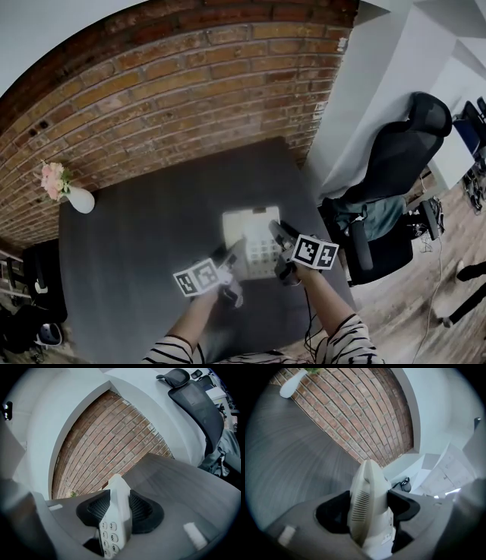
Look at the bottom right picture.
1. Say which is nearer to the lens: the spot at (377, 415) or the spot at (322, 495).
spot at (322, 495)
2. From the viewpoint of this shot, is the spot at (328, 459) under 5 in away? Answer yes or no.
No
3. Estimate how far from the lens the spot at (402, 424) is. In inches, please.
17.2
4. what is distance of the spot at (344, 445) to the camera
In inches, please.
17.4
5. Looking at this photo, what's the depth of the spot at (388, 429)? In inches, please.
17.7
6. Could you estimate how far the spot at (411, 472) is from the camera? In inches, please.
28.1
